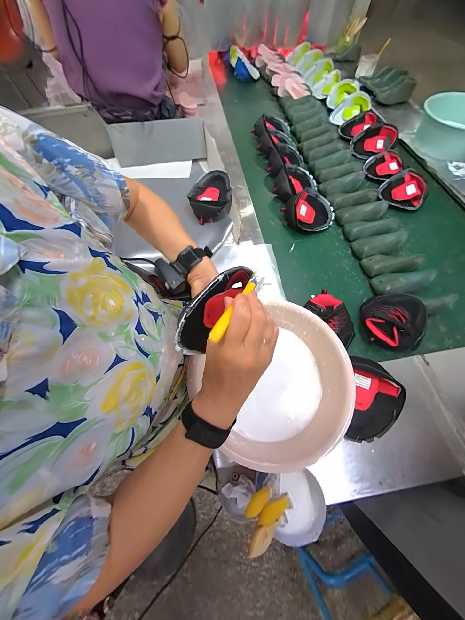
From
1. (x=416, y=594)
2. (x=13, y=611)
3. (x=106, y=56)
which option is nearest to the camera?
(x=13, y=611)

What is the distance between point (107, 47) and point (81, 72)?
0.142 metres

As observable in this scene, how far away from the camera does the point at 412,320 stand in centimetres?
53.3

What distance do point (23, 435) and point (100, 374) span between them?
69 mm

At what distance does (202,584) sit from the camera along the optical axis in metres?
0.853

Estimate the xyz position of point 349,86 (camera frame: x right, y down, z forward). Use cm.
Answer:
(64.2, -122.9, 111.7)

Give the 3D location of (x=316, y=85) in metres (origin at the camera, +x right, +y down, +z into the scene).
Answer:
(0.510, -1.370, 1.240)

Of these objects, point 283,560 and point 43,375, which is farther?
point 283,560

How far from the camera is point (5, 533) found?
0.134 m

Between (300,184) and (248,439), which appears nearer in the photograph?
(248,439)

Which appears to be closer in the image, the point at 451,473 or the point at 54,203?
the point at 54,203

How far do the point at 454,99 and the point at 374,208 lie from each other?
0.782 meters

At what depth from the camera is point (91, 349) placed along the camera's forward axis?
210 mm

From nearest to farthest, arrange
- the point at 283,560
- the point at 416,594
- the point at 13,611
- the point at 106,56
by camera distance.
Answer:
the point at 13,611 → the point at 416,594 → the point at 106,56 → the point at 283,560

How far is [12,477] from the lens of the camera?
0.147m

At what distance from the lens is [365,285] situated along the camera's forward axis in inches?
25.87

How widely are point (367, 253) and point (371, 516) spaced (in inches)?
29.45

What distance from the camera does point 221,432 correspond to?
244 mm

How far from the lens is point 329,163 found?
2.897 ft

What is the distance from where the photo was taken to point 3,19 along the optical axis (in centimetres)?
141.1

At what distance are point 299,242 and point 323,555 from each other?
1.302m

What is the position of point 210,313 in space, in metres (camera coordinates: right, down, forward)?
(-0.035, 0.005, 0.328)

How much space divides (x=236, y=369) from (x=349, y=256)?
0.689 meters
